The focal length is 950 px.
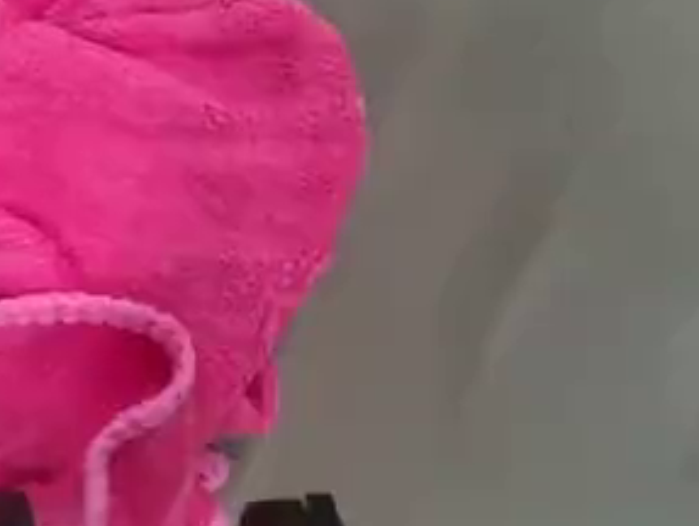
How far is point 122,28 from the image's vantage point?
0.17 metres

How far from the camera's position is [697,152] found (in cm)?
22.8

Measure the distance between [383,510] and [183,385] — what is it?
8.2cm

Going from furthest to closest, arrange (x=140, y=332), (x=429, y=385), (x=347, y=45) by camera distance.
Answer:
(x=429, y=385), (x=347, y=45), (x=140, y=332)

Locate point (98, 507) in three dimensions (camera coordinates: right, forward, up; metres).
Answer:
(-0.046, 0.171, -0.045)

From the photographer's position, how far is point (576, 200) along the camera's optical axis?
224 mm

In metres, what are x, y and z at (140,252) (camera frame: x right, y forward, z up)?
(-0.038, 0.169, 0.002)

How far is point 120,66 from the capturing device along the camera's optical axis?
0.548 feet

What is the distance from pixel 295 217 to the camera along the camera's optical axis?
17.6cm

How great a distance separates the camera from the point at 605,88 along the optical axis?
0.22 meters

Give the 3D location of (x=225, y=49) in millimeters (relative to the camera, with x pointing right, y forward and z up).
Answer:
(-23, 173, 40)

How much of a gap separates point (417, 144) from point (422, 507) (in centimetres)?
8.8

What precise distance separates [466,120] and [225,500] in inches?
4.08

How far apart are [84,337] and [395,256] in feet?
0.26

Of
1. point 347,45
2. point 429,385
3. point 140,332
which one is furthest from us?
point 429,385

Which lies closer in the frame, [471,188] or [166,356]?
[166,356]

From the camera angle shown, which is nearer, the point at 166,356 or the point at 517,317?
the point at 166,356

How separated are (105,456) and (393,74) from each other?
10.1 cm

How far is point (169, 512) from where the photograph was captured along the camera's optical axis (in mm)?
182

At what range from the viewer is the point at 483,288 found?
0.22 meters

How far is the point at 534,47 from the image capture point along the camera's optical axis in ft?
0.70

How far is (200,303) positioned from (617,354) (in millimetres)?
111

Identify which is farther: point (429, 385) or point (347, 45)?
point (429, 385)
